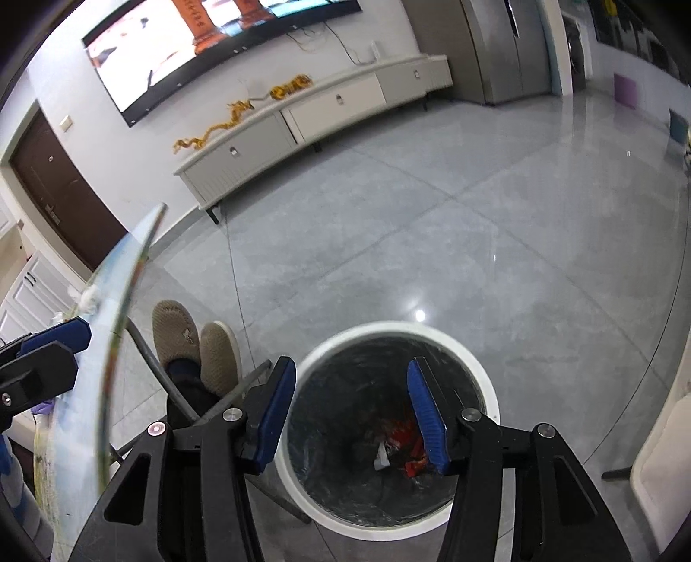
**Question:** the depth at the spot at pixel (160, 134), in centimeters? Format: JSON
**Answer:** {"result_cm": 104.7}

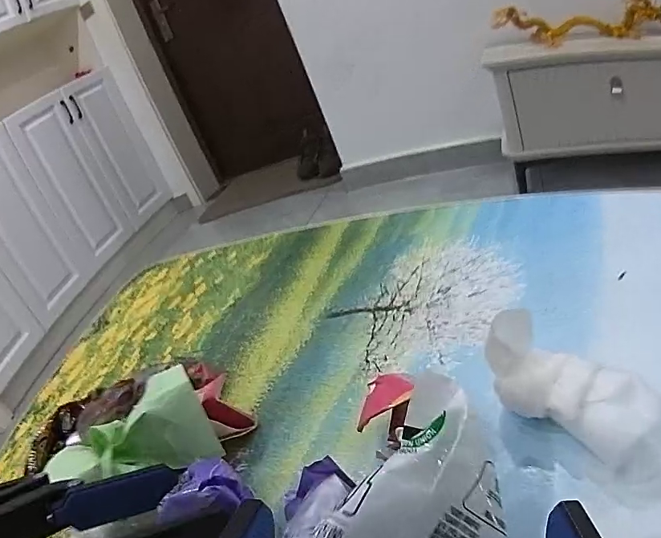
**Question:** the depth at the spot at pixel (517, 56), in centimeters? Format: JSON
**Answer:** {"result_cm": 113.7}

